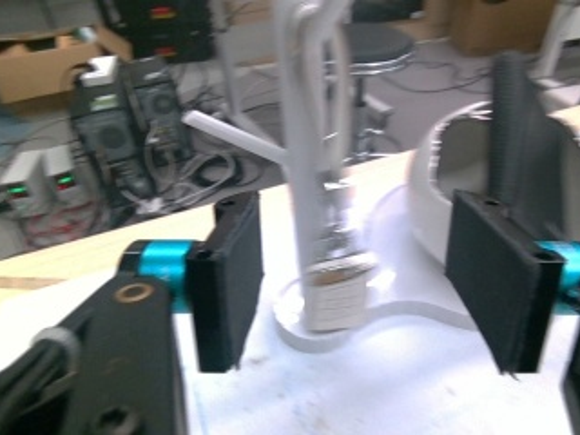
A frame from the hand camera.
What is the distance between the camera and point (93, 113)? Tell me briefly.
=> The camera is separated from point (93, 113) by 125.0 centimeters.
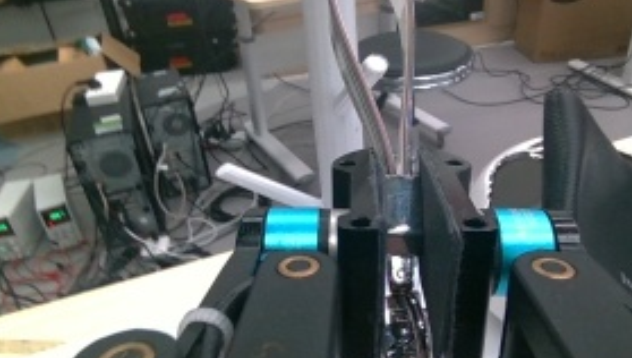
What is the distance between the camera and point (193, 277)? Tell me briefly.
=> The camera is separated from point (193, 277) by 41.7 centimeters.
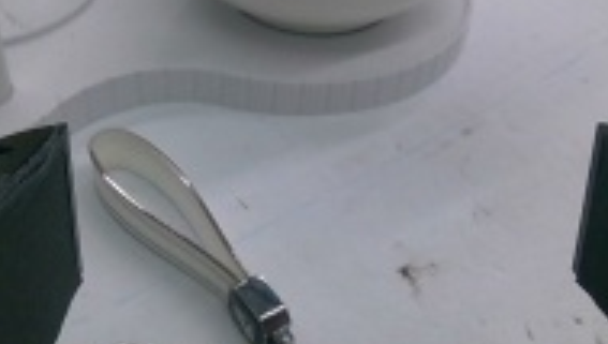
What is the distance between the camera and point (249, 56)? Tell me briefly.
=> The camera is separated from point (249, 56) by 26.8 centimeters.
